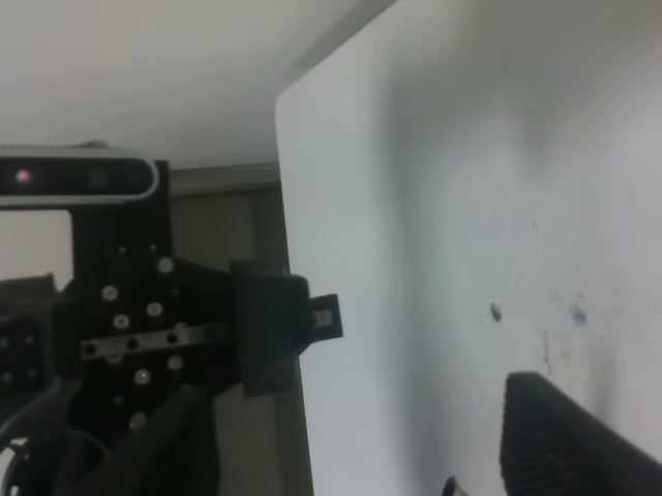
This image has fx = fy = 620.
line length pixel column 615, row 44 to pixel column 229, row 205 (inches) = 32
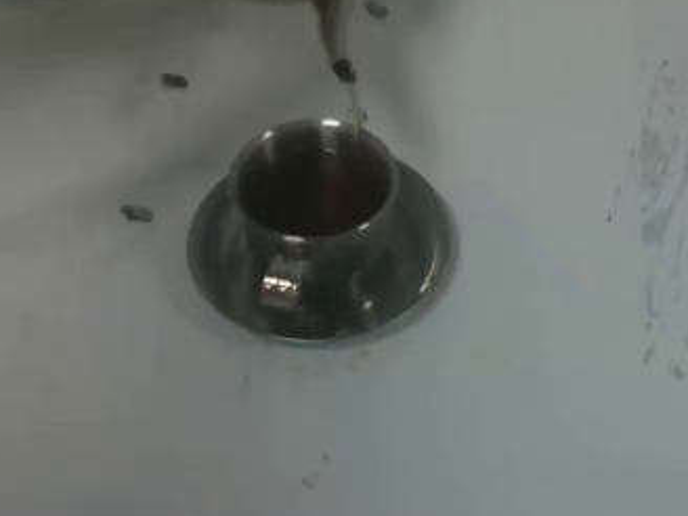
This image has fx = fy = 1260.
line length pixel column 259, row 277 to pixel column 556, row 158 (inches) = 5
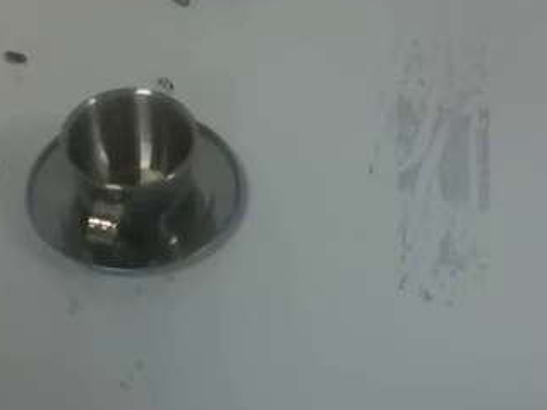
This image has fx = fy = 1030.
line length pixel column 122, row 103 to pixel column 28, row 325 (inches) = 4
